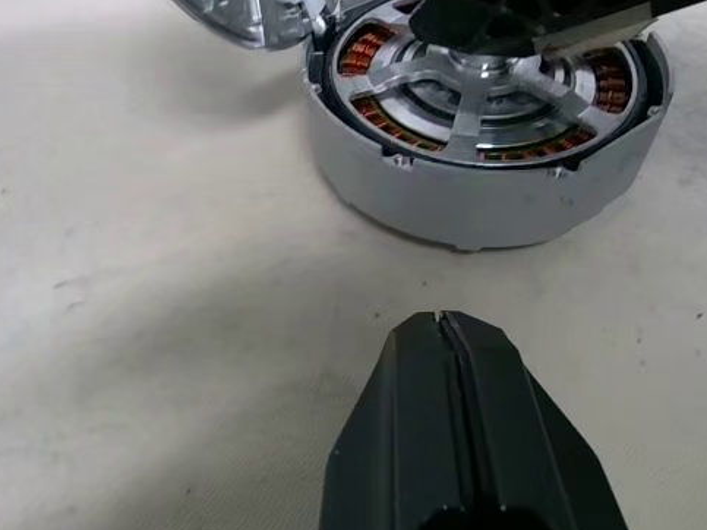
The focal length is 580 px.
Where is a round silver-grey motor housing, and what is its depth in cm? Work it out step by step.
Location: (466, 151)
Endpoints: (304, 79), (641, 163)
Size in pixels = sqrt((641 - 304)^2 + (163 - 79)^2) = 347 px
Physical size ≈ 8.5 cm
Depth = focal length * physical size / size in pixels = 580 * 8.5 / 347 = 14.2 cm
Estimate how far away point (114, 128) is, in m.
0.176
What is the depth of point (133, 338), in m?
0.129
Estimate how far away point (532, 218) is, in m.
0.132
